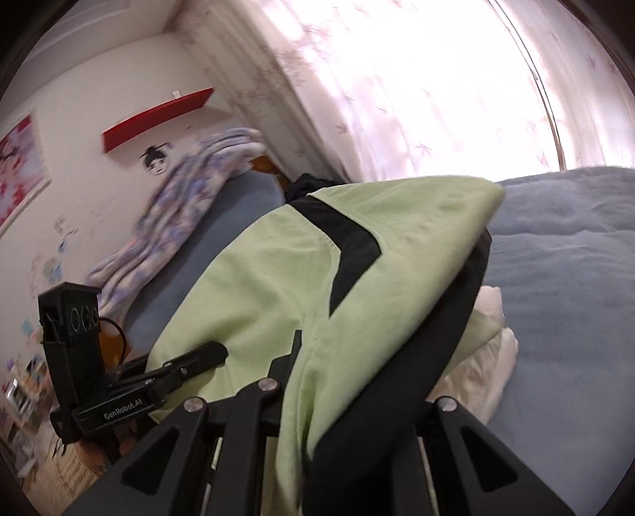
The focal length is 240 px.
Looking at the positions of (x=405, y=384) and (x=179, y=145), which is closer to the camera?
(x=405, y=384)

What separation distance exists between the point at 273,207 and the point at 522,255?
632 millimetres

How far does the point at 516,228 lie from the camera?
43.5cm

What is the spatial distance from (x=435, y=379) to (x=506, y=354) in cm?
26.8

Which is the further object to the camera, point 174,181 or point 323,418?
point 174,181

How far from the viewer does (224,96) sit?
1088 millimetres

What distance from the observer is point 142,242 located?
0.45 metres

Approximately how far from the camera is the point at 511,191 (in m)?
0.56

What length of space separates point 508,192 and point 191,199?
0.91 m

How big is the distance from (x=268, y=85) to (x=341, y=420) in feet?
4.41

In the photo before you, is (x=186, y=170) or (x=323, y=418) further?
(x=186, y=170)

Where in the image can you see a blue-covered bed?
(564, 278)

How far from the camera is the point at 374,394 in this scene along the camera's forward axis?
0.218 ft

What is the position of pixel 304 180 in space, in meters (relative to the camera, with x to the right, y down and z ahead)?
(-0.061, -0.434, 1.068)

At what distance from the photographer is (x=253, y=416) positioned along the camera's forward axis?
6.6cm

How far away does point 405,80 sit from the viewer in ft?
2.16

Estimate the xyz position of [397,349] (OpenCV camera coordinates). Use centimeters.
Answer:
(2.6, 2.4, 7.3)

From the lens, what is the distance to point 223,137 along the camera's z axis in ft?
1.75
